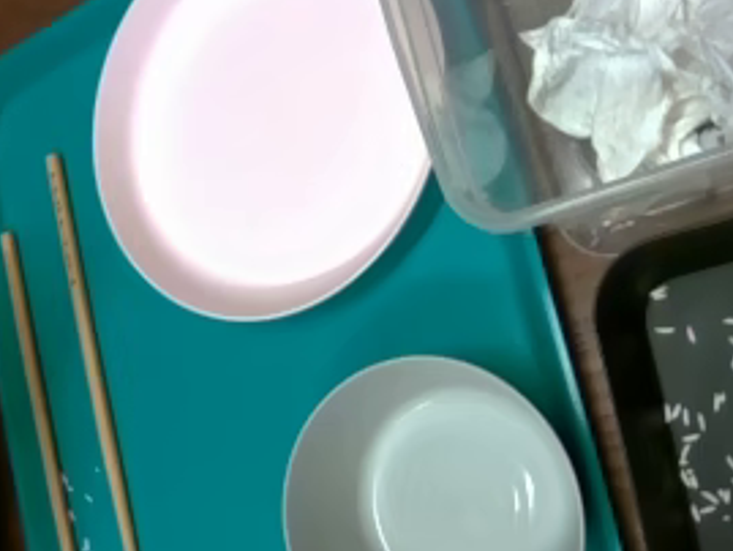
Need depth of the point at (x=175, y=475) from the camera.
428 millimetres

How far is the point at (x=426, y=328) from the point at (x=110, y=257)?
182 millimetres

What distance separates the point at (x=227, y=361) from the camera?
419 millimetres

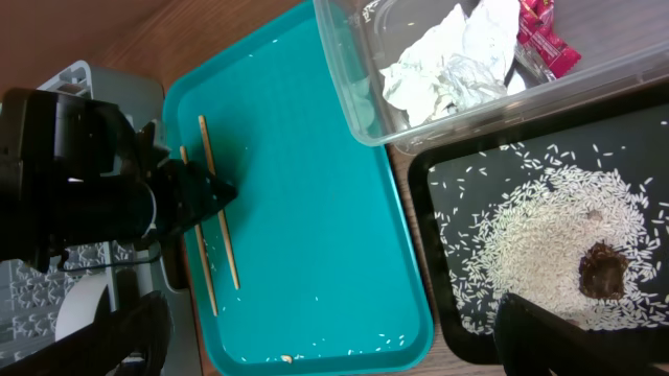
Need depth of the point at (x=158, y=170) from the camera.
354 millimetres

How far is the point at (x=158, y=170) from the point at (x=405, y=25)?
295 millimetres

What distance separates the point at (x=583, y=89) from the camera?
246 millimetres

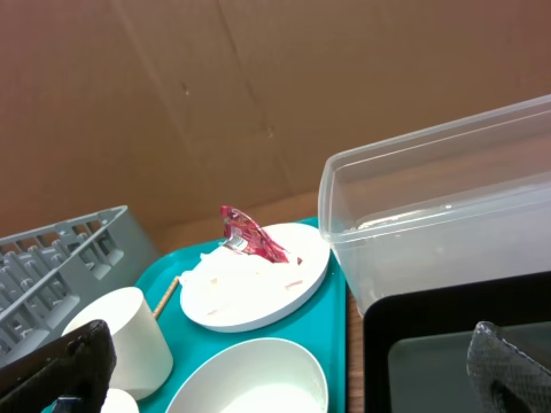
Need depth of the point at (x=10, y=265) from the camera.
676 millimetres

How far is the point at (x=281, y=380) from the point at (x=452, y=283)?
160 millimetres

What distance separates the point at (x=452, y=283) from the camera?
294 millimetres

